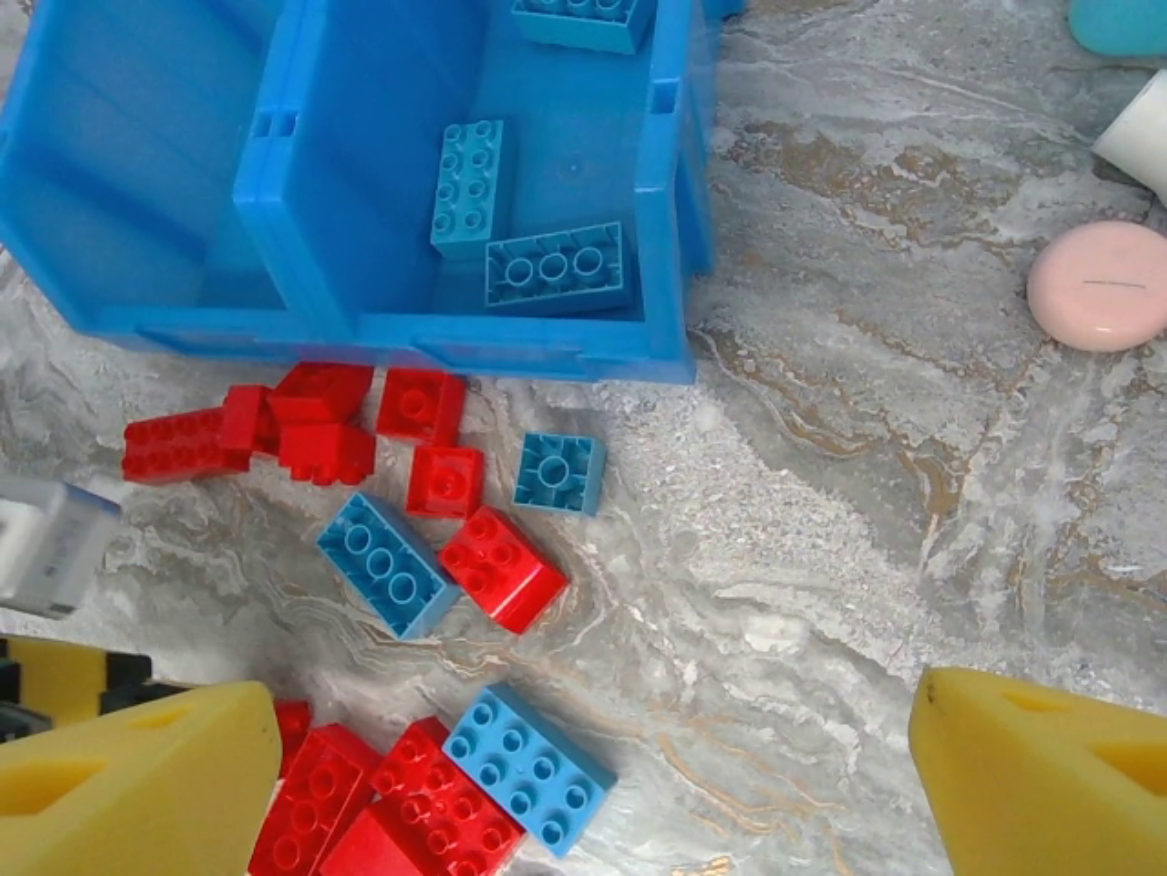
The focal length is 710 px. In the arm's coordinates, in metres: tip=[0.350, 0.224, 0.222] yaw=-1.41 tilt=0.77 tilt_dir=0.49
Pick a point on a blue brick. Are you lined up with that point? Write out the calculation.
Blue brick: at (520, 758)
Going straight down, the gripper lands at: (746, 663)
Offset right in the picture ≈ -0.089 m
Offset up in the picture ≈ -0.034 m
Picture right, in the arm's axes = (cos(yaw), sin(yaw)) = (cos(-1.41), sin(-1.41)) = (0.160, -0.987)
Picture up, in the arm's axes = (-sin(yaw), cos(yaw)) = (0.987, 0.160)
Move = offset right × picture right + offset up × picture up = -0.089 × (0.160, -0.987) + (-0.034) × (0.987, 0.160) = (-0.048, 0.082) m
New position = tip + move = (0.350, 0.224) + (-0.048, 0.082) = (0.302, 0.306) m
Length of the move = √((-0.048)² + 0.082²) = 0.095 m
Lined up (within 0.02 m)? 0.095 ≥ 0.02, so no
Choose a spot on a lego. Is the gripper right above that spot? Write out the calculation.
Lego: at (487, 555)
Going straight down, the gripper lands at: (746, 663)
Offset right in the picture ≈ -0.102 m
Offset up in the picture ≈ 0.045 m
Picture right, in the arm's axes = (cos(yaw), sin(yaw)) = (cos(-1.41), sin(-1.41)) = (0.160, -0.987)
Picture up, in the arm's axes = (-sin(yaw), cos(yaw)) = (0.987, 0.160)
Move = offset right × picture right + offset up × picture up = -0.102 × (0.160, -0.987) + 0.045 × (0.987, 0.160) = (0.028, 0.108) m
New position = tip + move = (0.350, 0.224) + (0.028, 0.108) = (0.378, 0.332) m
Length of the move = √(0.028² + 0.108²) = 0.112 m
Lined up (within 0.02 m)? 0.112 ≥ 0.02, so no
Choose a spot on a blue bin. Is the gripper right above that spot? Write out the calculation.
Blue bin: at (221, 163)
Going straight down, the gripper lands at: (746, 663)
Offset right in the picture ≈ -0.274 m
Offset up in the picture ≈ 0.278 m
Picture right, in the arm's axes = (cos(yaw), sin(yaw)) = (cos(-1.41), sin(-1.41)) = (0.160, -0.987)
Picture up, in the arm's axes = (-sin(yaw), cos(yaw)) = (0.987, 0.160)
Move = offset right × picture right + offset up × picture up = -0.274 × (0.160, -0.987) + 0.278 × (0.987, 0.160) = (0.231, 0.315) m
New position = tip + move = (0.350, 0.224) + (0.231, 0.315) = (0.581, 0.539) m
Length of the move = √(0.231² + 0.315²) = 0.391 m
Lined up (within 0.02 m)? 0.391 ≥ 0.02, so no
